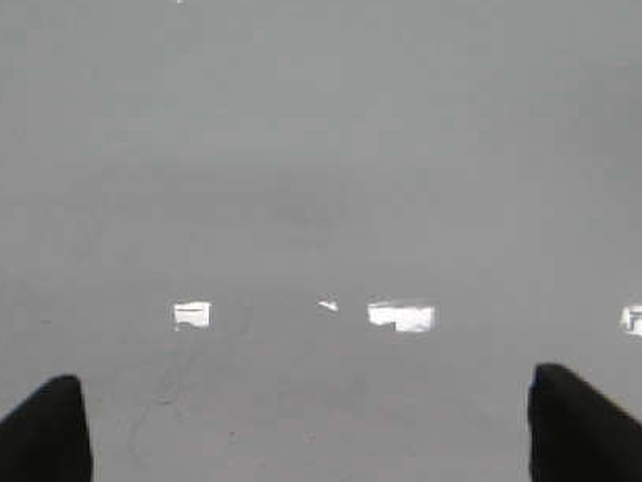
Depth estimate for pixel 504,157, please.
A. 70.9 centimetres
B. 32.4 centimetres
B
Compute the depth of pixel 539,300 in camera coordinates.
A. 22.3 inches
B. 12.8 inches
B
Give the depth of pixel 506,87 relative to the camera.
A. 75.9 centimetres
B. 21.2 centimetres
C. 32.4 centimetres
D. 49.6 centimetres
C
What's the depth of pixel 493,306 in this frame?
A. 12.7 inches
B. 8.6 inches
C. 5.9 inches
A
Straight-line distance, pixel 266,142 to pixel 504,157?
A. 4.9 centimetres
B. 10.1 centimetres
B
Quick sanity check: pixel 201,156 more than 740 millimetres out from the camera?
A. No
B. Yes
A
